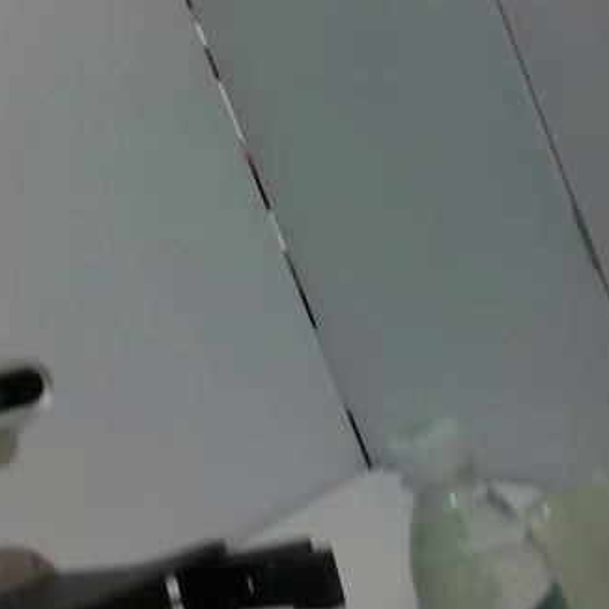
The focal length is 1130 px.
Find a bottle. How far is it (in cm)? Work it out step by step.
Pixel: (464, 550)
Edge pixels: (410, 557), (519, 517)
Apparent size = √((519 - 410)² + (557 - 517)²) = 116 px
Real size ≈ 4.9 cm
Distance = focal length × real size / apparent size = 1130 × 4.9 / 116 = 47.7 cm
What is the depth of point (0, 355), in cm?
93.9
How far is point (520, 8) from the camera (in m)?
0.71
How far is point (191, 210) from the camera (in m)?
1.04
